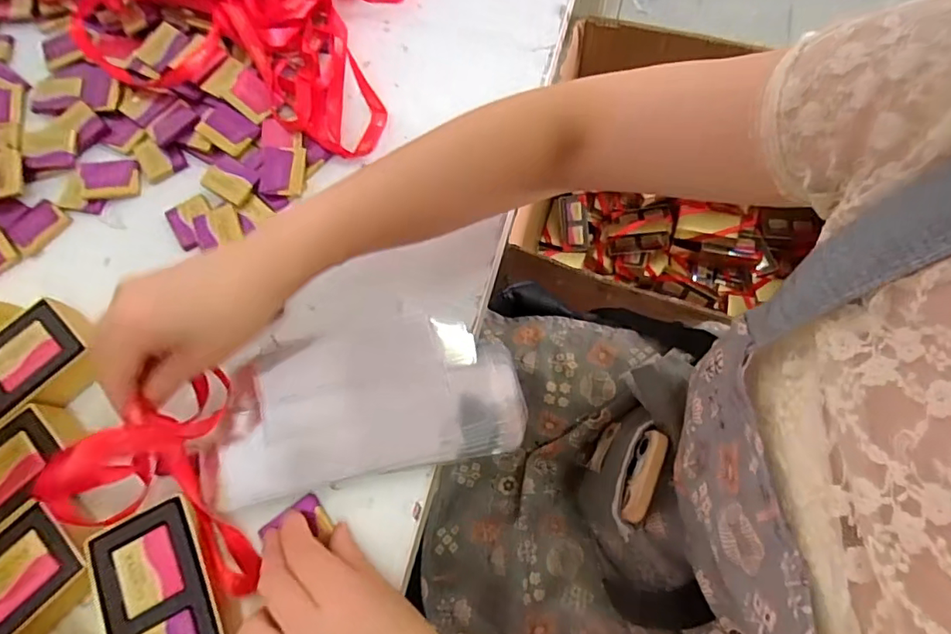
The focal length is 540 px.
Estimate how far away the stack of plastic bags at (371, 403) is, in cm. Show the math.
Edges: (218, 449), (518, 378)
Physical size ≈ 20.7 cm
Apparent size = √((518 - 218)² + (449 - 378)²) = 308 px
Distance from the camera = focal length × physical size / apparent size = 540 × 20.7 / 308 = 36.3 cm
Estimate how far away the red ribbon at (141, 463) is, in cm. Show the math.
Edges: (34, 486), (256, 589)
Physical size ≈ 14.6 cm
Apparent size = √((256 - 34)² + (589 - 486)²) = 245 px
Distance from the camera = focal length × physical size / apparent size = 540 × 14.6 / 245 = 32.2 cm
